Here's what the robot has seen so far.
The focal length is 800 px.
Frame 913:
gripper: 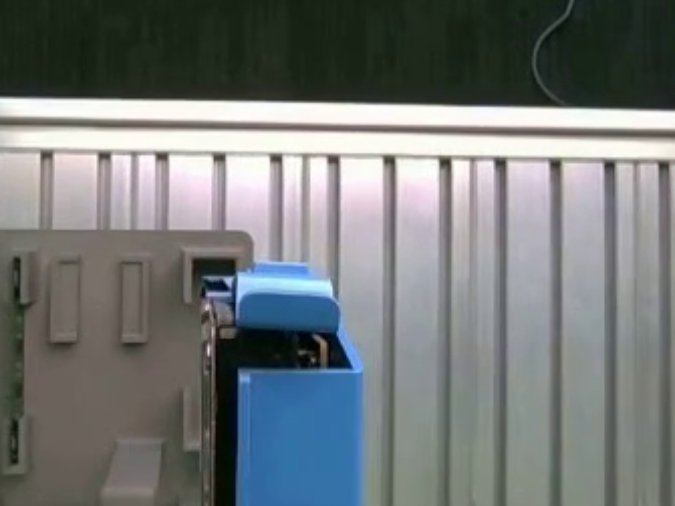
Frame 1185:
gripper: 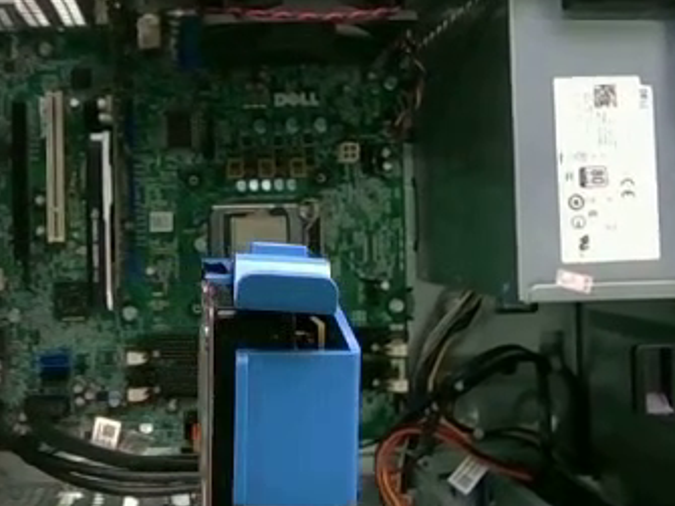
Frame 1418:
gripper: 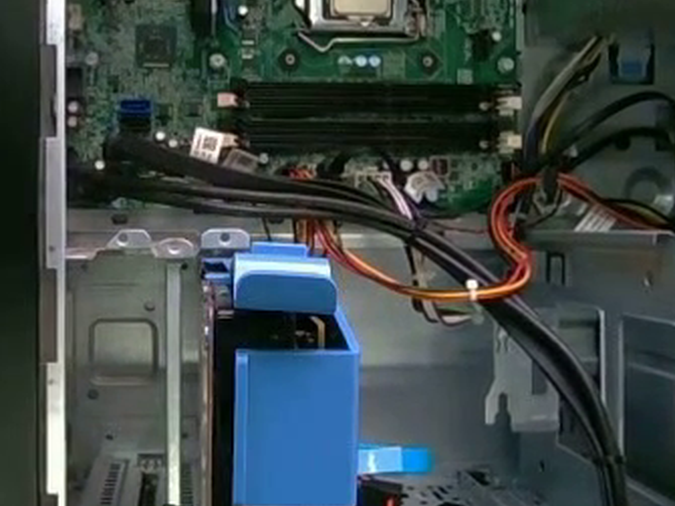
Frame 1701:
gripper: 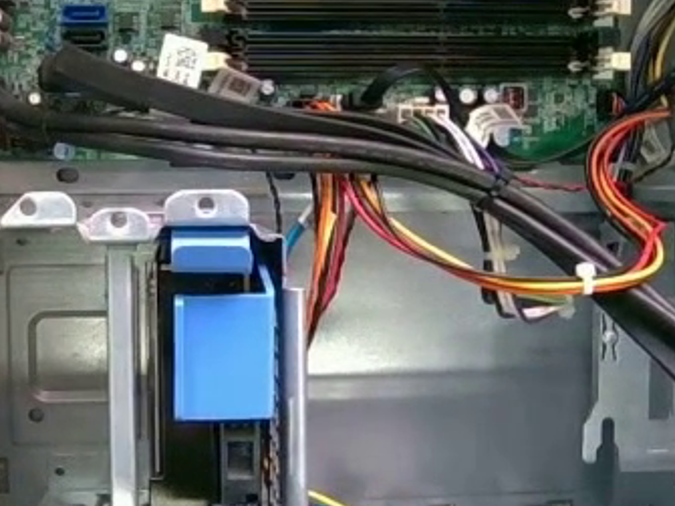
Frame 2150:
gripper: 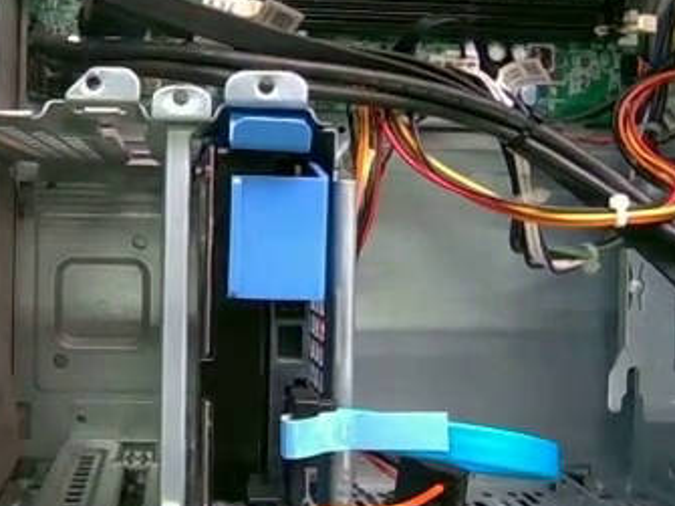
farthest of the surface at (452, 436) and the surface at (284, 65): the surface at (284, 65)
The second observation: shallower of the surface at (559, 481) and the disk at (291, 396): the disk at (291, 396)
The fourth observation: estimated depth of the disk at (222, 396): 16.3 cm
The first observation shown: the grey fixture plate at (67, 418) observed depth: 51.9 cm
